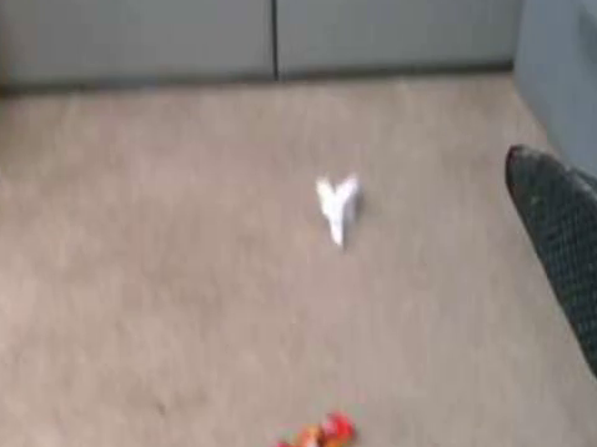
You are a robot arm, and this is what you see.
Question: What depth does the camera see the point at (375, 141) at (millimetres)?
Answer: It's roughly 1002 mm from the lens.

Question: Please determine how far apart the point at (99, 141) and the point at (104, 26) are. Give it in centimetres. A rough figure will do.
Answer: About 20 cm apart.

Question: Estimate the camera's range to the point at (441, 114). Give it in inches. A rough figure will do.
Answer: 42 in or so.

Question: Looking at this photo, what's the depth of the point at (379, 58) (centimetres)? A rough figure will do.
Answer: Roughly 116 cm from the viewpoint.

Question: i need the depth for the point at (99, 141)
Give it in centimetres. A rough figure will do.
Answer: Estimated at 99 cm.

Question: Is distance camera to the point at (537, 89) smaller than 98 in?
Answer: yes

